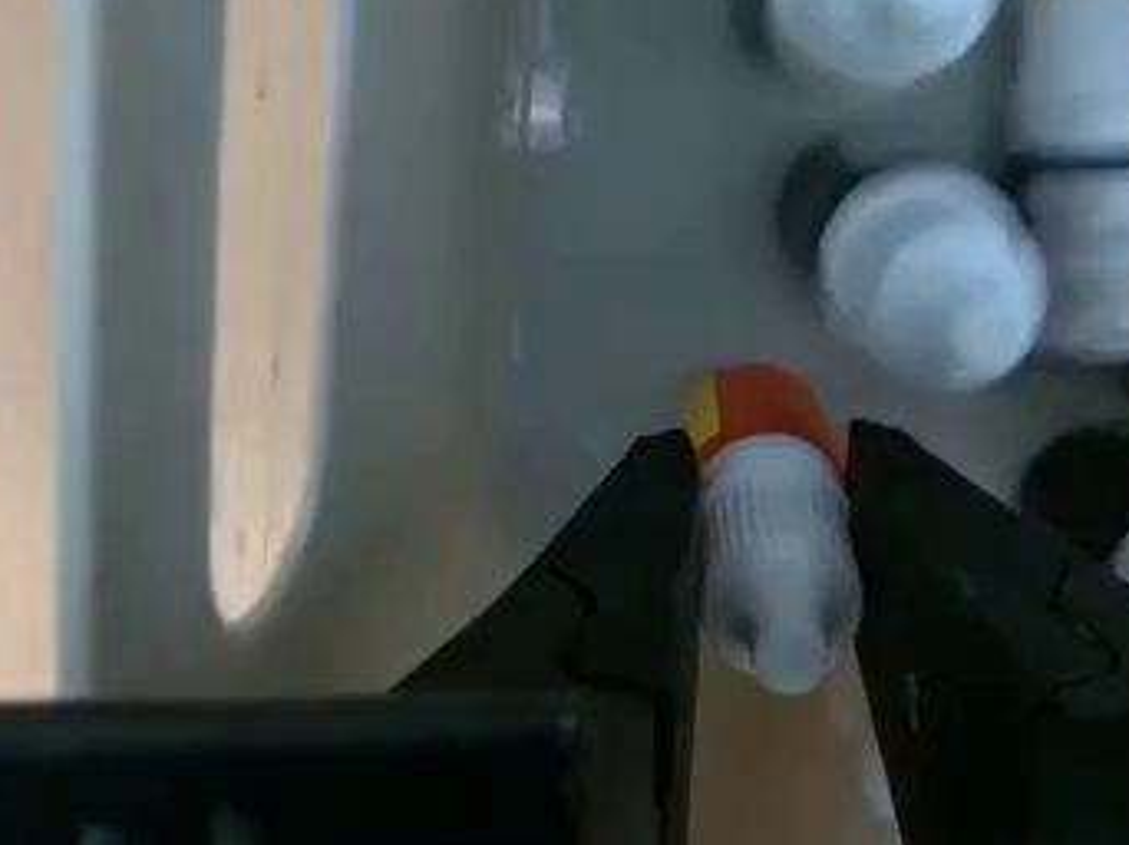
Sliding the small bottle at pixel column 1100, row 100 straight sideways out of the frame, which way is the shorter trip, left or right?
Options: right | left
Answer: right
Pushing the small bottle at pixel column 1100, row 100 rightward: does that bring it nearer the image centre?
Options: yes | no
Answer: no
